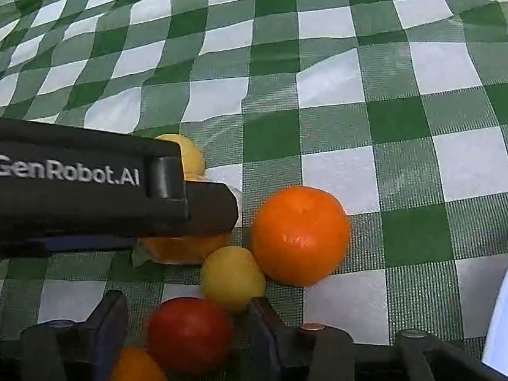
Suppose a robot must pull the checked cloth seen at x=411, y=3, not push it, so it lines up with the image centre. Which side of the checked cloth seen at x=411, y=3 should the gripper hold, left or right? Left.
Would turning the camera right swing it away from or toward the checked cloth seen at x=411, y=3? Toward.
